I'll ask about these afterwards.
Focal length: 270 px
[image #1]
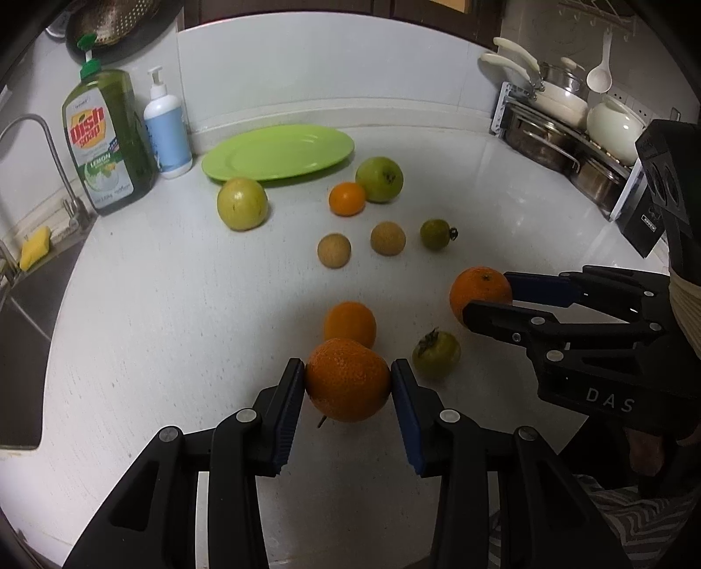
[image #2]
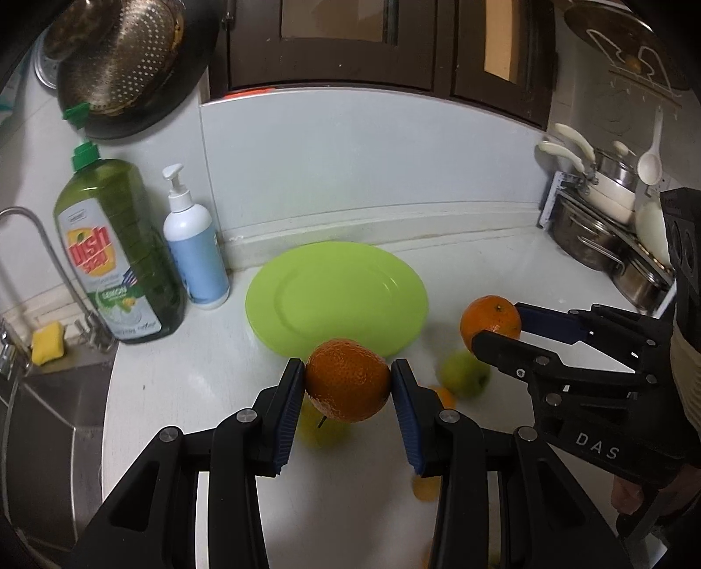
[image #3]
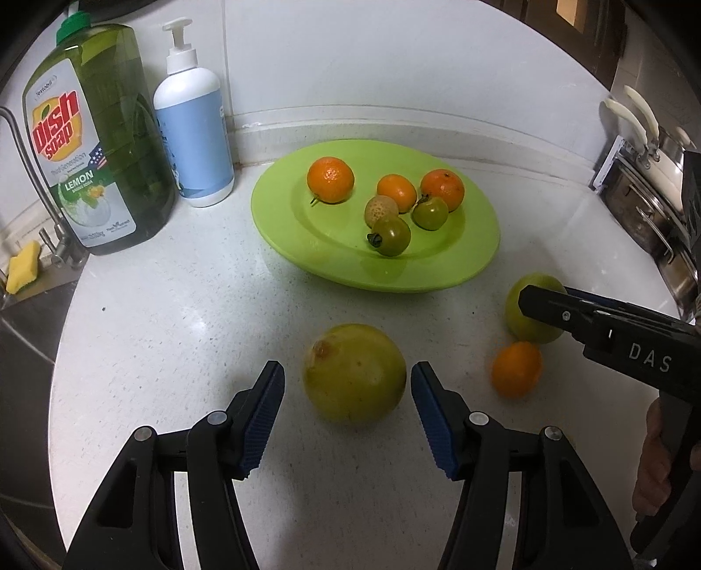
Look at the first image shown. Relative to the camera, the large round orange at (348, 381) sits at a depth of 10.3 centimetres.
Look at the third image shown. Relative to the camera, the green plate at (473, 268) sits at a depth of 17.8 centimetres.
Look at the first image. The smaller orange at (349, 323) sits 15.0 centimetres from the camera.
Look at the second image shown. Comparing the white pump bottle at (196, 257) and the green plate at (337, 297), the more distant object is the green plate.
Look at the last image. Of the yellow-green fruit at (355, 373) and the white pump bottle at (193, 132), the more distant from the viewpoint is the white pump bottle.
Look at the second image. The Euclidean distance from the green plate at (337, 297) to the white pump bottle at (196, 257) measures 17.9 centimetres.
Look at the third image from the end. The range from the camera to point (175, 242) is 23.1 centimetres.
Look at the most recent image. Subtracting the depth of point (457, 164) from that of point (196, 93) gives -17.7 centimetres.
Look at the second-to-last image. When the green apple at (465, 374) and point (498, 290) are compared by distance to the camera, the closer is the green apple at (465, 374).
